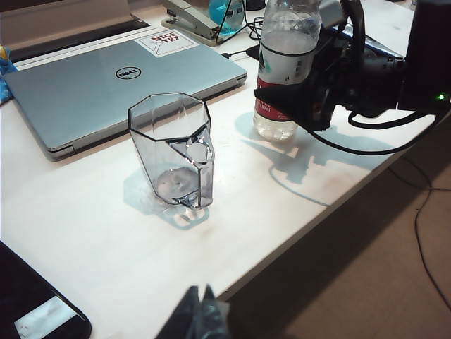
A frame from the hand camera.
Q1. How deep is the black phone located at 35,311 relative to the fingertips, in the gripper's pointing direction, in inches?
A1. 4.3

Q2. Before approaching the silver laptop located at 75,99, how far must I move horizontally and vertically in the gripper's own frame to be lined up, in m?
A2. left: 0.218, down: 0.055

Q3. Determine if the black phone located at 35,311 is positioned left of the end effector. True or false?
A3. true

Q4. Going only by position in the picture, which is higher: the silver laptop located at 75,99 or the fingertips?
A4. the silver laptop located at 75,99

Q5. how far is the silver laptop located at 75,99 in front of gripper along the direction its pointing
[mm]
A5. 387

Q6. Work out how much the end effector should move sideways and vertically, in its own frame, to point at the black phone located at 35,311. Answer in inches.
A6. left: 6.1, down: 6.0

